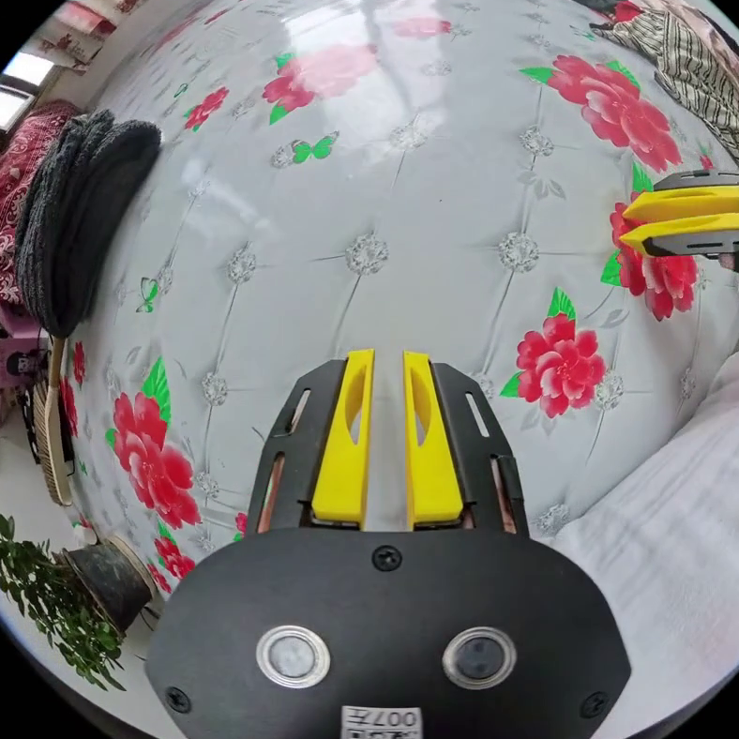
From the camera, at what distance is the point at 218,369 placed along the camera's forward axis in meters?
0.24

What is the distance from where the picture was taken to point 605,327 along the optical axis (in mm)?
169

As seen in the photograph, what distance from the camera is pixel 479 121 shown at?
0.550ft

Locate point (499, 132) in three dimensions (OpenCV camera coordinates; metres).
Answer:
(0.119, -0.224, 0.166)

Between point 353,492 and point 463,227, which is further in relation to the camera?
point 463,227

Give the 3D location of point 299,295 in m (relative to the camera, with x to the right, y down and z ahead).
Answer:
(-0.061, -0.063, 0.219)

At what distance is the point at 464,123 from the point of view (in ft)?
0.56

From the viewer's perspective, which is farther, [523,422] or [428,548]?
[523,422]

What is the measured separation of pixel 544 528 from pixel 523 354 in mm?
171

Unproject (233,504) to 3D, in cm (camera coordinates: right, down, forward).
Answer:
(-15.8, 15.5, 26.2)

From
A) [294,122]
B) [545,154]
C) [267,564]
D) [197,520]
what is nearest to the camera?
[267,564]

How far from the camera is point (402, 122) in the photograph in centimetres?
18.3

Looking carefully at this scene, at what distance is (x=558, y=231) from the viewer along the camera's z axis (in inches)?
6.66

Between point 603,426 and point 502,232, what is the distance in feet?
0.64

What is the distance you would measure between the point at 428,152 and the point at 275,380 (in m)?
0.25

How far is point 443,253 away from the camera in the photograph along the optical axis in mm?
193

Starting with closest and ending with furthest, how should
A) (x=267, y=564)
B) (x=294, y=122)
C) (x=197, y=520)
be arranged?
(x=267, y=564) < (x=294, y=122) < (x=197, y=520)

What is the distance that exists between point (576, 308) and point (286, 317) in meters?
0.25

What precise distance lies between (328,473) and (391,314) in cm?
15.5

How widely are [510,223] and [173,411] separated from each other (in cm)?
40.2

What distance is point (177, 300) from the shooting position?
250mm

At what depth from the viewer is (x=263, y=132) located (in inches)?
8.34

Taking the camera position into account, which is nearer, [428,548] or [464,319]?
[428,548]
